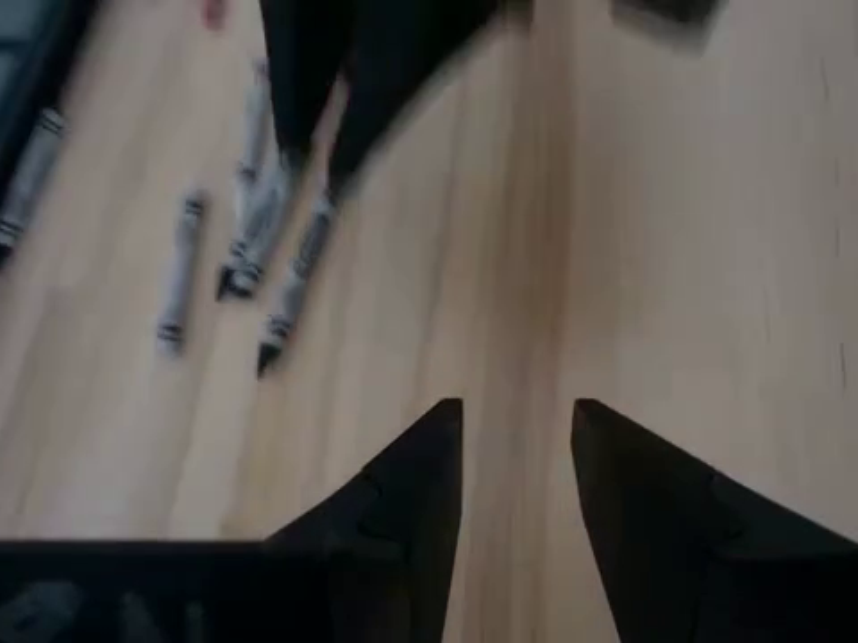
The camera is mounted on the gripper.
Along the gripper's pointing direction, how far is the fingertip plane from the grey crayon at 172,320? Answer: 12.7 centimetres.
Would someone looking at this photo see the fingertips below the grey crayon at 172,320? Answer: Yes.
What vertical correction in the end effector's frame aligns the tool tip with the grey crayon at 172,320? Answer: Down: 2.3 centimetres.
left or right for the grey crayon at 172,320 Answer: Left.
